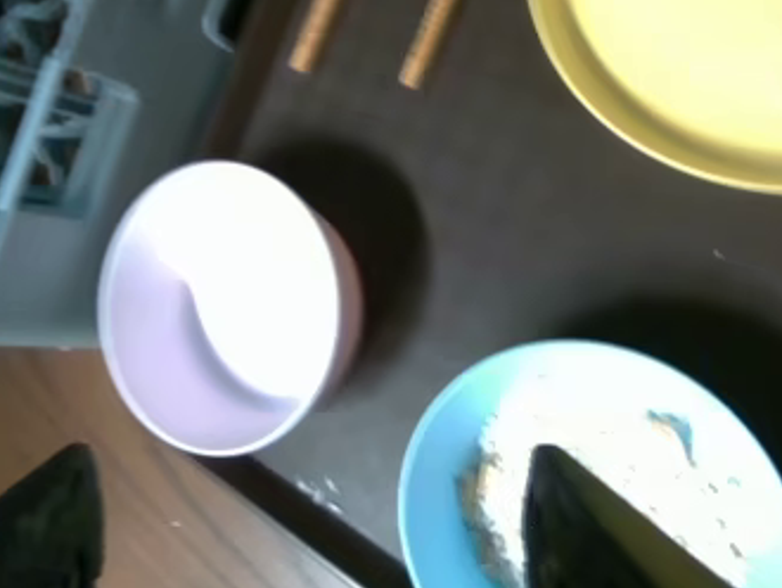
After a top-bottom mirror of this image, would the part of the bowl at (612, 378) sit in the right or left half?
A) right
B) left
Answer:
A)
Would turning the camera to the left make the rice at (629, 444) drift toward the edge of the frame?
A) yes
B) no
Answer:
A)
